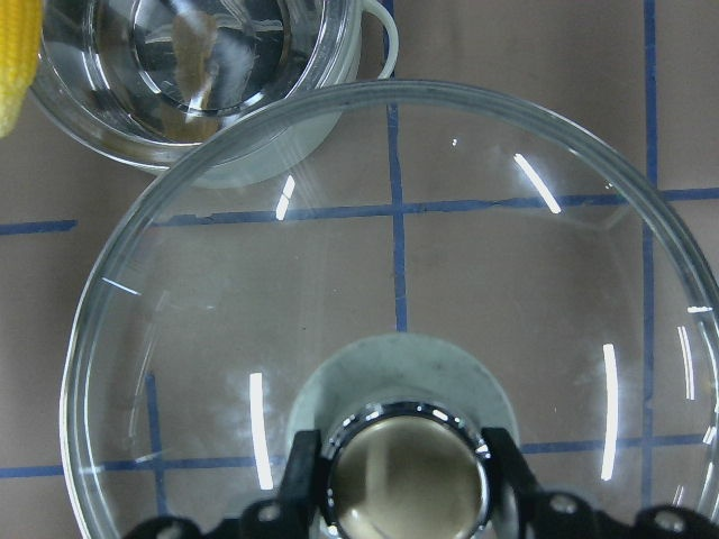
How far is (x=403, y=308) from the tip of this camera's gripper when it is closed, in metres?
0.337

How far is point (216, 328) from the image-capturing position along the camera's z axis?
0.465 metres

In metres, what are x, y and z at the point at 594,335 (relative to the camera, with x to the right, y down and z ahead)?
(0.219, 0.066, 0.496)

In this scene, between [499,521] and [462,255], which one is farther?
[462,255]

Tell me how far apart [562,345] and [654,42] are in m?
0.291

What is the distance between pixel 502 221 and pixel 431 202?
0.069 m

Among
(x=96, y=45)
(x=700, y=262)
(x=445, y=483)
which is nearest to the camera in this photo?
(x=445, y=483)

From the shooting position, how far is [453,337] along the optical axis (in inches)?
19.57

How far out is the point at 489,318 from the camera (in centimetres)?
49.5

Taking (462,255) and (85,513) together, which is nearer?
(85,513)

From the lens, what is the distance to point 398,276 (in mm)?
492

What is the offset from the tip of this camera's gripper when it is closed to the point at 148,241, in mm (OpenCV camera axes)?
(-92, -69, 34)

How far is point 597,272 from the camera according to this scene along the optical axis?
1.609 ft

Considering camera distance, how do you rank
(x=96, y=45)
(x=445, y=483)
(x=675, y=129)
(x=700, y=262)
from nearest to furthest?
(x=445, y=483) → (x=700, y=262) → (x=96, y=45) → (x=675, y=129)

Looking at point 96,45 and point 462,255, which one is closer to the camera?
point 96,45

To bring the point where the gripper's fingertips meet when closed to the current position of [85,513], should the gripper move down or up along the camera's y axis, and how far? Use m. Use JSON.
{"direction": "down", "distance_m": 0.030}

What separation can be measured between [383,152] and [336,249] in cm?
10.0

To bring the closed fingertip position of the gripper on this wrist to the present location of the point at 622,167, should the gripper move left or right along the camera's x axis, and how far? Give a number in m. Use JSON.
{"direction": "right", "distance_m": 0.082}

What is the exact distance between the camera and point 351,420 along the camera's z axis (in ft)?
0.467

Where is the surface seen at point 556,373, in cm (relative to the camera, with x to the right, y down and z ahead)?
(18.3, 10.4, 50.0)

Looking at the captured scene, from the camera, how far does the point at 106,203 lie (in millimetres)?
489

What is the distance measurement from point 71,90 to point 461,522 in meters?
0.381

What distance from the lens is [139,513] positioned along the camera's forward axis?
18.67 inches

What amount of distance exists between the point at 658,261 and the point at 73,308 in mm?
560

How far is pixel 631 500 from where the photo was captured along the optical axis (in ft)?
1.679

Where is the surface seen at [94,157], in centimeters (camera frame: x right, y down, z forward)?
(-25.4, -10.1, 48.5)

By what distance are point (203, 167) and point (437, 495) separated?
0.134 meters
